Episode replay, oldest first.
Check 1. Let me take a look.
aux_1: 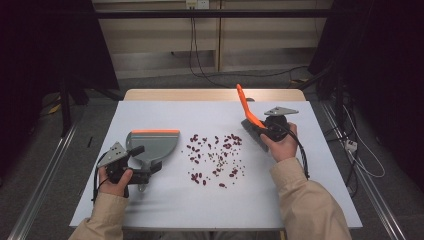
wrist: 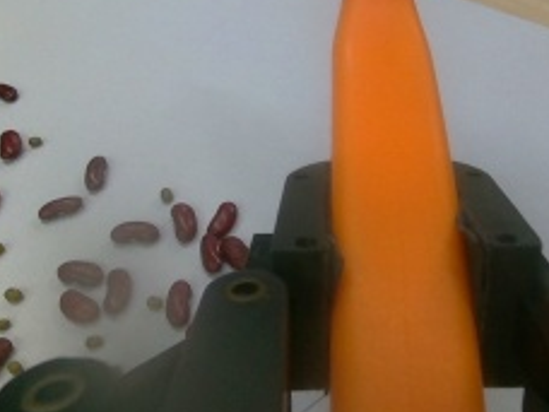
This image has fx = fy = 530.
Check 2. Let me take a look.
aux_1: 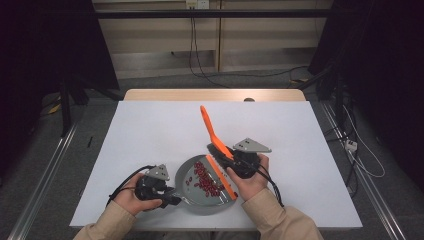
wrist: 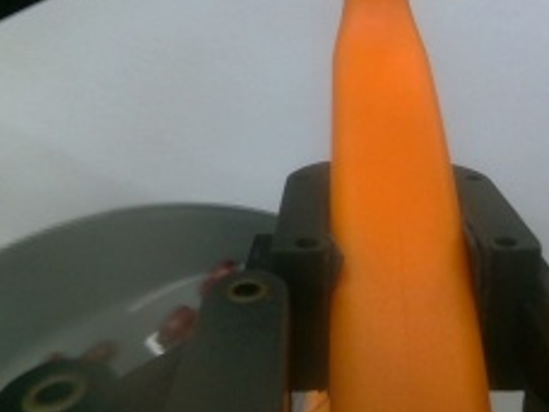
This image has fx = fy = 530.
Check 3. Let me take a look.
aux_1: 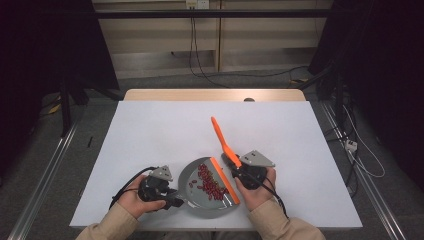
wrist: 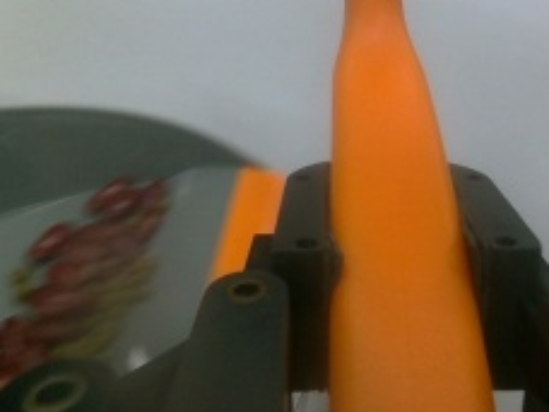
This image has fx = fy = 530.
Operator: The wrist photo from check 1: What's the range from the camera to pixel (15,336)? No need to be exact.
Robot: About 18 cm.
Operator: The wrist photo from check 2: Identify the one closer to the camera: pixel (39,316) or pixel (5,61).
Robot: Pixel (39,316).
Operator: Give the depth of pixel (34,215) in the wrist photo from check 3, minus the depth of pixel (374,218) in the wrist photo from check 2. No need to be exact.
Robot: 10 cm.
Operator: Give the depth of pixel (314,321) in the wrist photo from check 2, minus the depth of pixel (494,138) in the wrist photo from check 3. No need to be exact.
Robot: -12 cm.
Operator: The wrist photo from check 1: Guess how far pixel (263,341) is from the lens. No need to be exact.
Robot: About 6 cm.
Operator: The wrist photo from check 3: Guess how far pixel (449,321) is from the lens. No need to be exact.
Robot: About 7 cm.
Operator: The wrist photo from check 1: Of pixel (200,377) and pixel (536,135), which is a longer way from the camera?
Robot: Pixel (536,135).
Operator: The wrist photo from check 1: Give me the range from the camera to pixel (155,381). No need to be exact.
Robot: About 7 cm.
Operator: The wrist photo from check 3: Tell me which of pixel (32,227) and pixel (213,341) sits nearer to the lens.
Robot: Pixel (213,341).
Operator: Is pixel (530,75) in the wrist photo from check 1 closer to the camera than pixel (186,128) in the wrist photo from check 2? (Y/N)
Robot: Y.
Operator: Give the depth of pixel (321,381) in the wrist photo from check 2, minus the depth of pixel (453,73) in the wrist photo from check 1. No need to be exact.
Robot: -15 cm.
